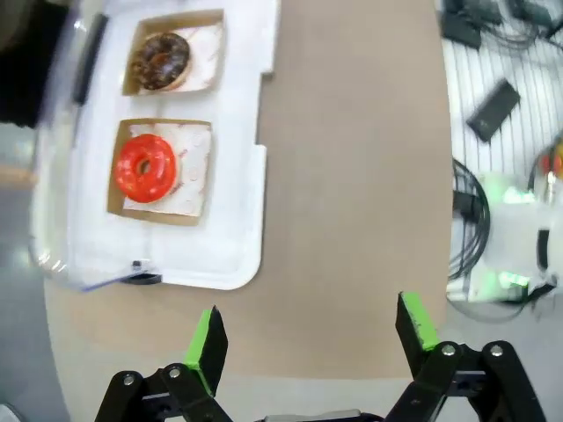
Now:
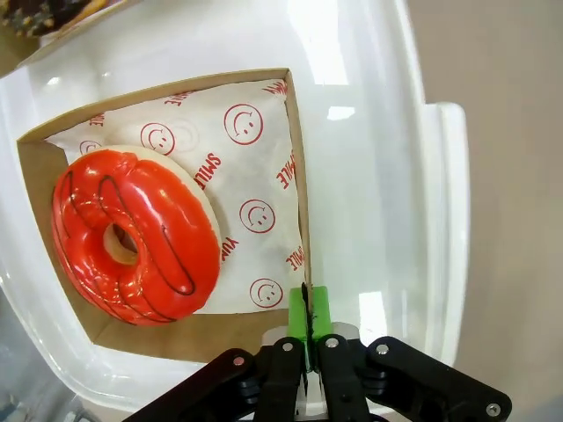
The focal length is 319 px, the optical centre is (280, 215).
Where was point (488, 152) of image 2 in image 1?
[288, 168]
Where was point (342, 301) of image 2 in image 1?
[215, 217]
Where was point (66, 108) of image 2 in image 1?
[139, 117]
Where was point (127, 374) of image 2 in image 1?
[106, 250]
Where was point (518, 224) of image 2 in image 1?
[304, 205]
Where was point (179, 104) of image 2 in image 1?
[180, 128]
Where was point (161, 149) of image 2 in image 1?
[171, 140]
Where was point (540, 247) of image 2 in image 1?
[320, 222]
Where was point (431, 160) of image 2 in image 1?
[252, 160]
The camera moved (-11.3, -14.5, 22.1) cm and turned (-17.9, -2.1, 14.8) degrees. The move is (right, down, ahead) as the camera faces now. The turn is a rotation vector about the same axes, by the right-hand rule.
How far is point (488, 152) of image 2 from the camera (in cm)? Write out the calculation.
Match in image 1: (288, 168)
Lens distortion: too large to triangulate
Estimated depth ≈ 13.6 cm
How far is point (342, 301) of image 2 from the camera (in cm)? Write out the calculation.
Match in image 1: (215, 217)
Lens distortion: small
With the camera's turn undone = (215, 217) rotated by (17.9, 2.1, -14.8) degrees = (214, 132)
Shift in y = 132 - 301 = -169 px
Pixels from centre = 132 - 215 = -83 px
Depth = (focal length × move down - pixels from centre × move ahead) / shift = (319 × (-14.5) - (-83) × 22.1) / (-169) = (-4625.5 - (-1834.3)) / (-169) = -2791.2 / (-169) = 16.5 cm
